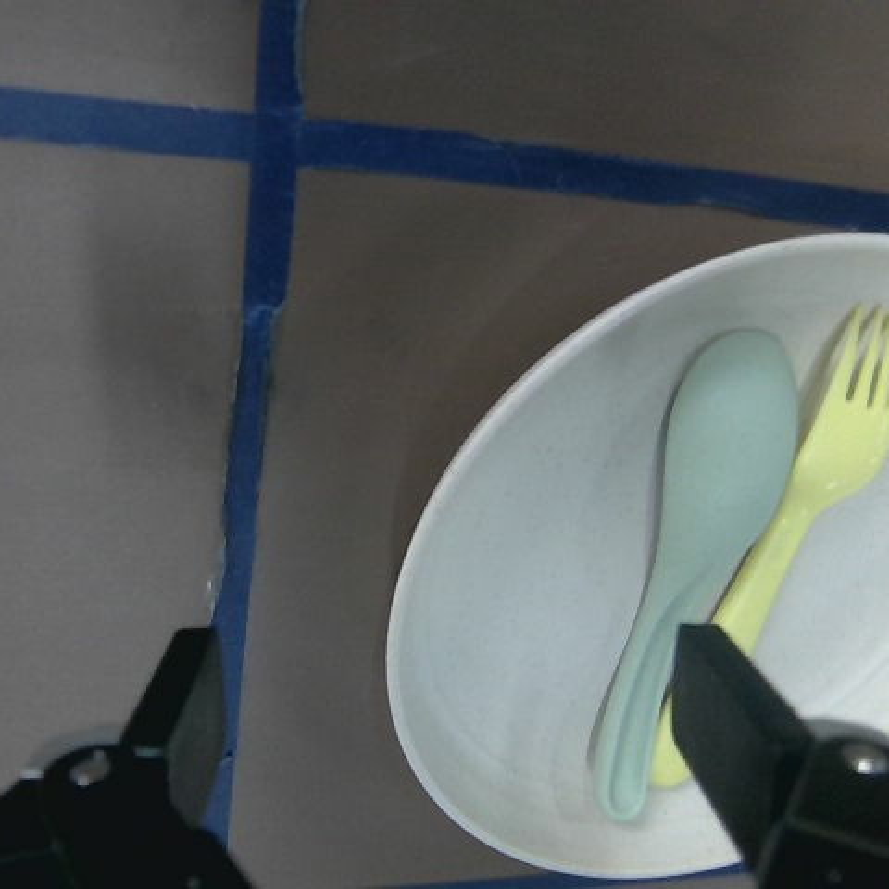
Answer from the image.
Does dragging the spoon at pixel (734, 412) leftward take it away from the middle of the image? no
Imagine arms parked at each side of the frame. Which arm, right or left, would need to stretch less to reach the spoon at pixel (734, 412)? right
